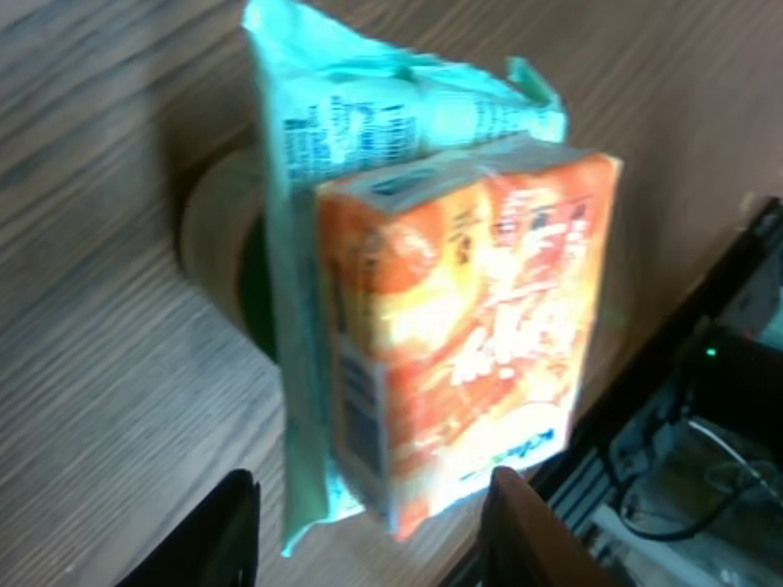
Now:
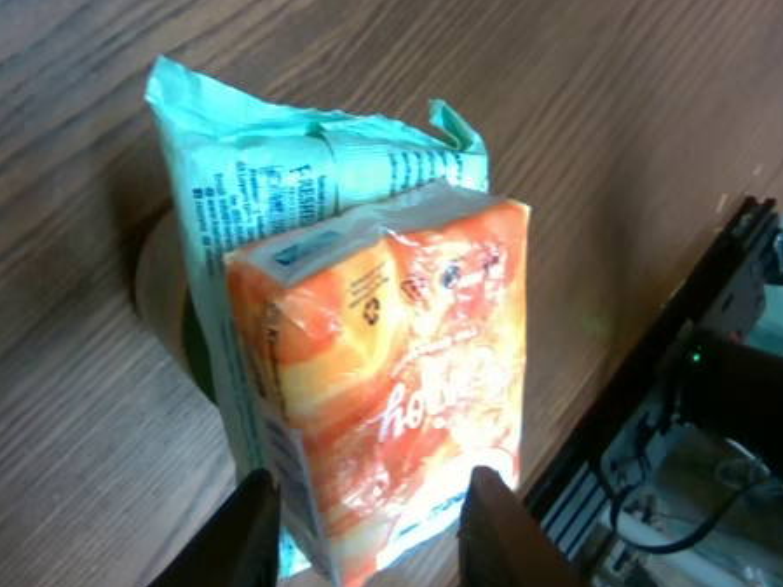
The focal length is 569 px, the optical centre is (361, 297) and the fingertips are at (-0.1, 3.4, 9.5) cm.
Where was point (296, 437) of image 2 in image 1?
[377, 370]
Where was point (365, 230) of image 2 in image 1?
[464, 169]
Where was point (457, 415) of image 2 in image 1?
[524, 367]
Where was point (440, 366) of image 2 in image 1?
[514, 316]
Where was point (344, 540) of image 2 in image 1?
[407, 480]
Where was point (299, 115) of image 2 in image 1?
[389, 56]
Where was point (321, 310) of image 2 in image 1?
[422, 242]
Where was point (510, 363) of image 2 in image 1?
[577, 320]
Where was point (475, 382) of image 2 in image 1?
[544, 335]
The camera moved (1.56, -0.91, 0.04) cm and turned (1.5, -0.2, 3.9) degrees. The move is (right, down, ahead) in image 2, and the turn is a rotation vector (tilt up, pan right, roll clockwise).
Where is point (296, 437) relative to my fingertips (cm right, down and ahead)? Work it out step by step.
Same point in image 1: (377, 370)
Lens distortion: small
With the camera's turn undone = (377, 370) rotated by (-1.5, 0.2, -3.9) degrees = (385, 384)
Shift in x = 385 - 296 = 89 px
Pixels from centre = 385 - 361 = 24 px
Depth = (focal length × move right - pixels from centre × move ahead) / shift = (569 × 1.56 - 24 × 0.04) / 89 = (887.64 - 0.96) / 89 = 886.68 / 89 = 10.0 cm
Right of the camera = (x - centre x) × depth / focal length = (296 - 361) × 10.0 / 569 = -1.1 cm
Down from the camera = (y - centre y) × depth / focal length = (437 - 297) × 10.0 / 569 = 2.5 cm
From the fingertips = (right, down, depth) - fingertips = (-1.1, 2.5, 10.0) - (-0.1, 3.4, 9.5) = (-1.0, -0.9, 0.5) cm
Would the fingertips close on that exact spot? maybe
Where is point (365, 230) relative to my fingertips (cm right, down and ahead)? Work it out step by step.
Same point in image 1: (464, 169)
Lens distortion: small
With the camera's turn undone = (464, 169) rotated by (-1.5, 0.2, -3.9) degrees = (457, 178)
Shift in x = 457 - 365 = 92 px
Pixels from centre = 457 - 361 = 96 px
Depth = (focal length × move right - pixels from centre × move ahead) / shift = (569 × 1.56 - 96 × 0.04) / 92 = (887.64 - 3.84) / 92 = 883.8 / 92 = 9.6 cm
Right of the camera = (x - centre x) × depth / focal length = (365 - 361) × 9.6 / 569 = 0.1 cm
Down from the camera = (y - centre y) × depth / focal length = (230 - 297) × 9.6 / 569 = -1.1 cm
From the fingertips = (right, down, depth) - fingertips = (0.1, -1.1, 9.6) - (-0.1, 3.4, 9.5) = (0.2, -4.5, 0.1) cm
Would the fingertips close on that exact spot? no
